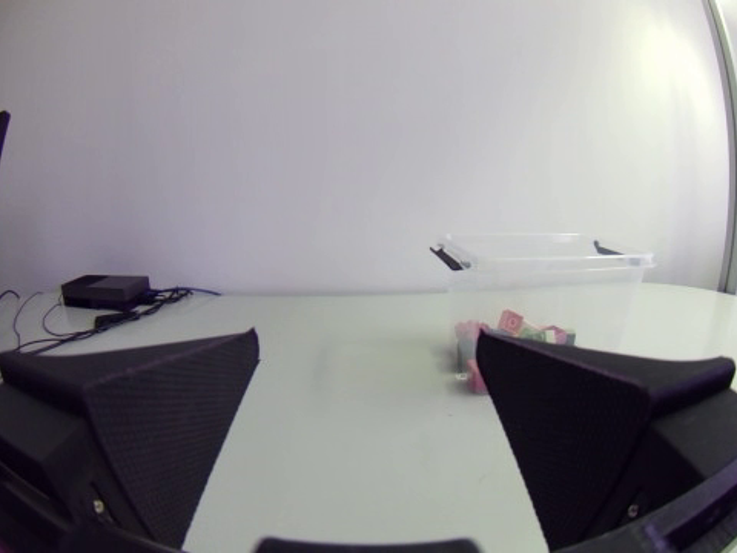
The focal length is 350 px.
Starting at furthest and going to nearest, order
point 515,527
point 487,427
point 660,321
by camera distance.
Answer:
point 660,321
point 487,427
point 515,527

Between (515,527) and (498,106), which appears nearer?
(515,527)

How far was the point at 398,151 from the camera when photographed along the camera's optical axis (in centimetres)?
73.5

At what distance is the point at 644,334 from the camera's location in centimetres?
50.2

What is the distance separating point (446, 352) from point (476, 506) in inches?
11.60

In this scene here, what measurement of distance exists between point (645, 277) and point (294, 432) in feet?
3.611

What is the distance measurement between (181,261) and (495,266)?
74.0cm

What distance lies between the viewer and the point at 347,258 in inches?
31.31

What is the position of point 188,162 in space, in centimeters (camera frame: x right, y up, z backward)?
(-43.0, 26.5, -71.6)

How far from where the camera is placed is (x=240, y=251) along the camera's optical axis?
2.557ft

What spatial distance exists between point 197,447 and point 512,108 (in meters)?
0.870

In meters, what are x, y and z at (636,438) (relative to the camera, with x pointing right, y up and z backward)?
(0.044, -0.028, -0.040)

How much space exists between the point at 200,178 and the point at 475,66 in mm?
704

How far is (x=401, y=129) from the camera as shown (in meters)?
0.721

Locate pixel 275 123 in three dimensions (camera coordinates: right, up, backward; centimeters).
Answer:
(-20.9, 33.9, -70.5)

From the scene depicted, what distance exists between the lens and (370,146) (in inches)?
28.70

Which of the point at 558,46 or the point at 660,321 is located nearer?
the point at 660,321

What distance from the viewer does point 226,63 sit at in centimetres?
65.7

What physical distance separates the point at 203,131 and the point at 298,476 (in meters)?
0.743

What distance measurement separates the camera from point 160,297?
2.390 feet

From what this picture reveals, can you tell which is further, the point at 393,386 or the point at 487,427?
the point at 393,386

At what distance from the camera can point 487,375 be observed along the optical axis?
0.096 meters

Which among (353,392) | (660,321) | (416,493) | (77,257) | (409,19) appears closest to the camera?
(416,493)
